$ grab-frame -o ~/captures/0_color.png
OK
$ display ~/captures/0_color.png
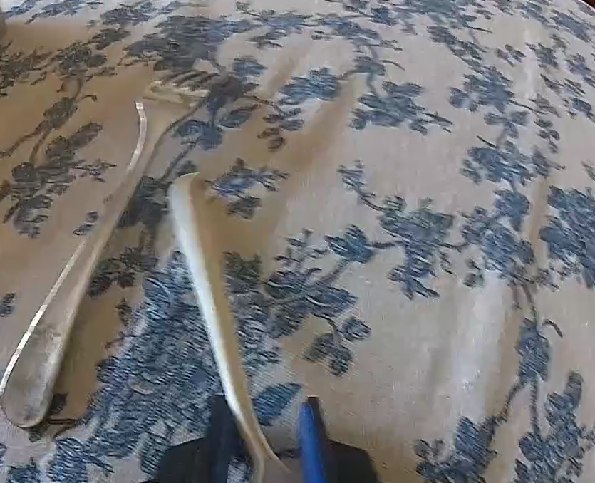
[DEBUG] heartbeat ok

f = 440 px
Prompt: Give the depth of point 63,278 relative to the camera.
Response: 13.9 centimeters

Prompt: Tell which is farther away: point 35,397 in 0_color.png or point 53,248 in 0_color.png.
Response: Point 53,248 in 0_color.png

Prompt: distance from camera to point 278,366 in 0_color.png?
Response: 13.4 centimeters

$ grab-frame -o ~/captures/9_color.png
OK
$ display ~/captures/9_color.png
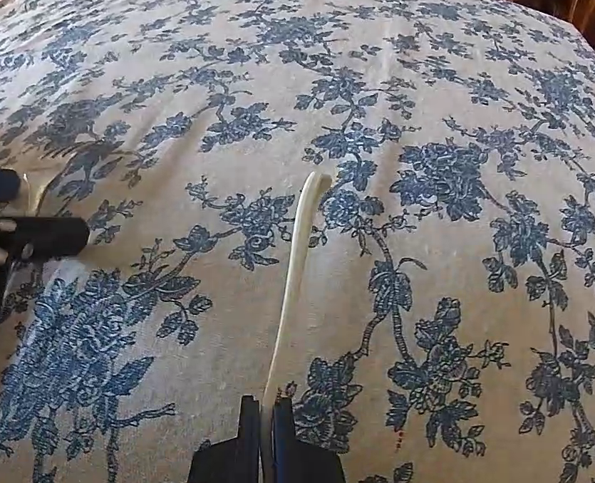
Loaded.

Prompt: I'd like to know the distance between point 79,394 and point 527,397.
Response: 16.1 centimeters

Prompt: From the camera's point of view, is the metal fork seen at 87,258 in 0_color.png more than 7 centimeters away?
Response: Yes

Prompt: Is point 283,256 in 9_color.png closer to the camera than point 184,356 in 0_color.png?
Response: No

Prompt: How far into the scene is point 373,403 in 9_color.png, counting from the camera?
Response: 13.5 centimeters

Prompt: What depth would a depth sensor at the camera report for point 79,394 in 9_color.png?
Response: 13.4 centimeters

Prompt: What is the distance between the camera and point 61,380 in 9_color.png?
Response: 13.7 centimeters

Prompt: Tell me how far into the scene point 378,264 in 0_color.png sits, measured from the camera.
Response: 15.8 centimeters

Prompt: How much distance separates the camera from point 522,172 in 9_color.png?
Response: 22.2 centimeters

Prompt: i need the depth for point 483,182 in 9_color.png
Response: 21.3 centimeters

